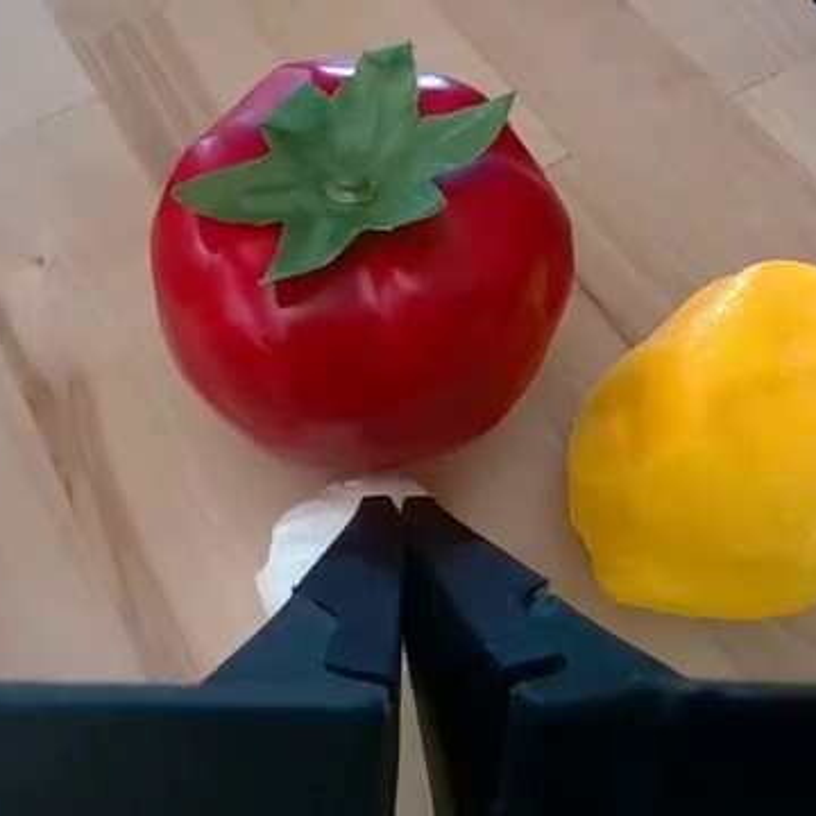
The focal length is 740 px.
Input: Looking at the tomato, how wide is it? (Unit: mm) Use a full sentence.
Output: Side to side, the width of the tomato is about 61 millimetres.
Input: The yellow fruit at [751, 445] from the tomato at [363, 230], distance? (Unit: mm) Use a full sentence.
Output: Measured point to point, the yellow fruit at [751, 445] and the tomato at [363, 230] are 63 millimetres apart.
